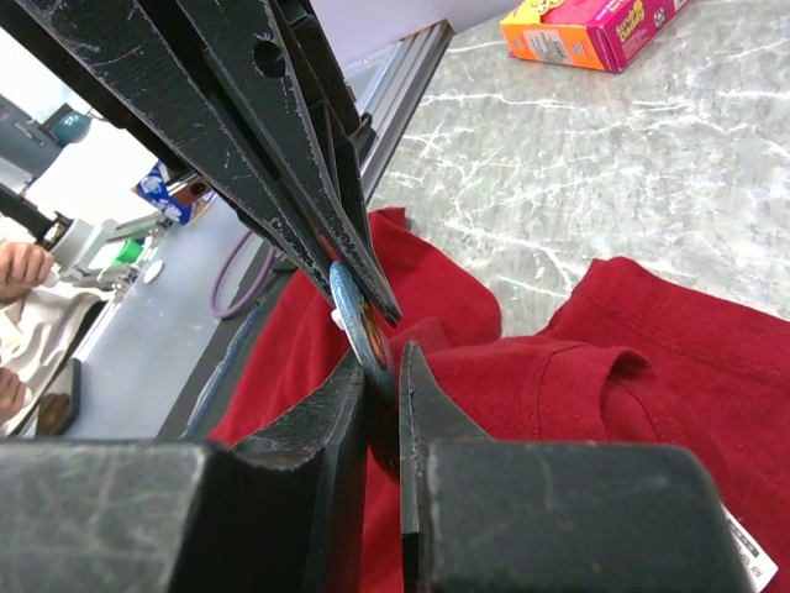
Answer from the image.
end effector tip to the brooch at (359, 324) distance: 2.6 cm
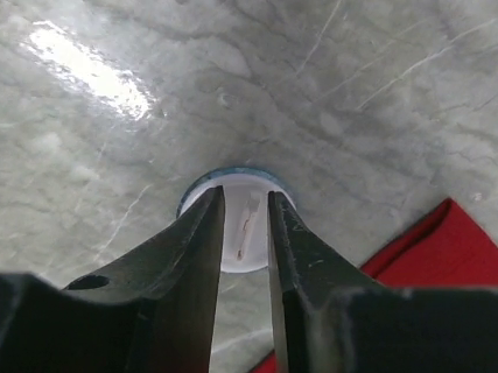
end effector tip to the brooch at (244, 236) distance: 2.2 cm
